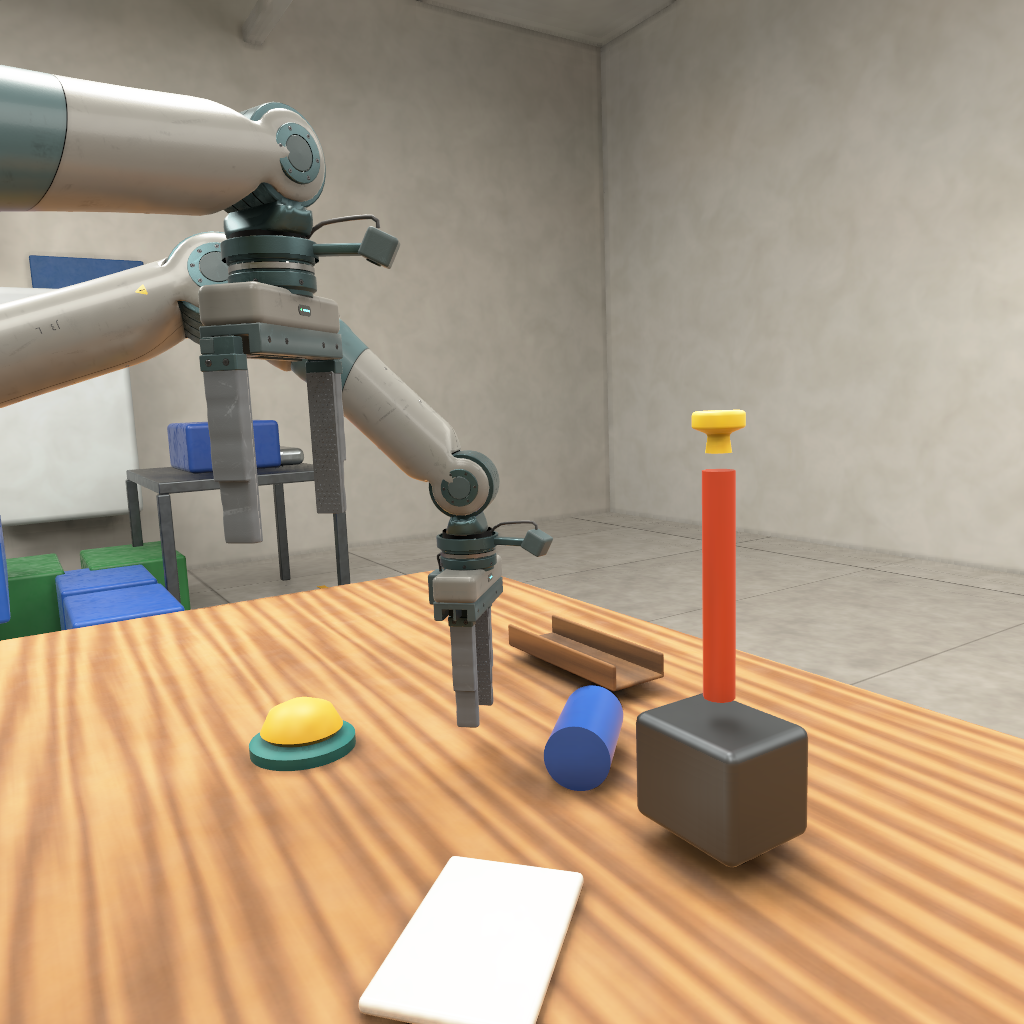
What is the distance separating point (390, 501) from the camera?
6.896m

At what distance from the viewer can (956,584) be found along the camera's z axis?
15.564 ft

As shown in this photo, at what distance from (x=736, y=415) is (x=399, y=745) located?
1.873ft

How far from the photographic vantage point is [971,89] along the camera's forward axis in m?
4.864

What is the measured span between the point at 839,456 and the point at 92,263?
545.5 centimetres

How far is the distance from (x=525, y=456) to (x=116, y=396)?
11.701 feet

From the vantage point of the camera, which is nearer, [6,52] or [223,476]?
[223,476]

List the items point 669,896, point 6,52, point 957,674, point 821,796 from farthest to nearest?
point 6,52, point 957,674, point 821,796, point 669,896

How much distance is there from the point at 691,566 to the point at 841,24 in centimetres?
387.4

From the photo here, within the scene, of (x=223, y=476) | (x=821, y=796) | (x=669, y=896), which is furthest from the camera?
(x=821, y=796)

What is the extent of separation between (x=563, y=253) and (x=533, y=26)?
194.4 cm

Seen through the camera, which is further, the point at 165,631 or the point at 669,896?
the point at 165,631

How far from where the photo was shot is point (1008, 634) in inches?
148.65

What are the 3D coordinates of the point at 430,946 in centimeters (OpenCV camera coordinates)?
(-6.0, 31.8, 58.7)

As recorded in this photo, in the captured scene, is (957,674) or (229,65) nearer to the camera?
(957,674)

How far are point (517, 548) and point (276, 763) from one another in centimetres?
552.1

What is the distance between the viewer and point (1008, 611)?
4.150m

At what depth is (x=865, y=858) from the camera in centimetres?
69.6

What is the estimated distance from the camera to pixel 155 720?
1.070m

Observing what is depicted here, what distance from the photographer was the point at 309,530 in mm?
6536

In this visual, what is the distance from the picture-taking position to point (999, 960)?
22.35 inches

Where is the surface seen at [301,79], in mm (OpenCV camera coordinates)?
(-1615, -3318, 6155)

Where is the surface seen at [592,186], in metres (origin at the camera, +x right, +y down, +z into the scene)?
(0.773, -3.127, 7.708)
